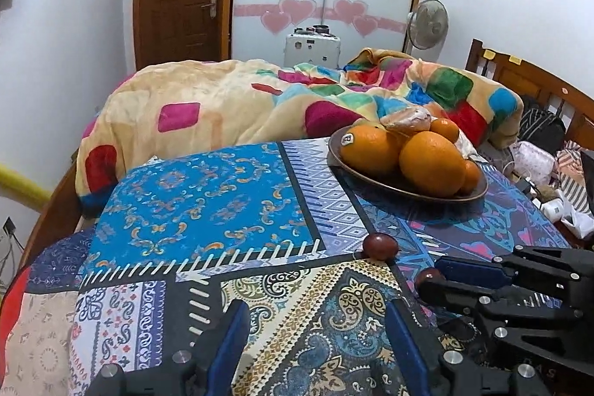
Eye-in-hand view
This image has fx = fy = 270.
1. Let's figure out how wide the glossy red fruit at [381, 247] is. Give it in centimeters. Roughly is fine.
3
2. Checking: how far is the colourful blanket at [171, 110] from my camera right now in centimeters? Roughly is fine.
46
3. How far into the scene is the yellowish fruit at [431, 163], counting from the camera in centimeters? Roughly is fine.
21
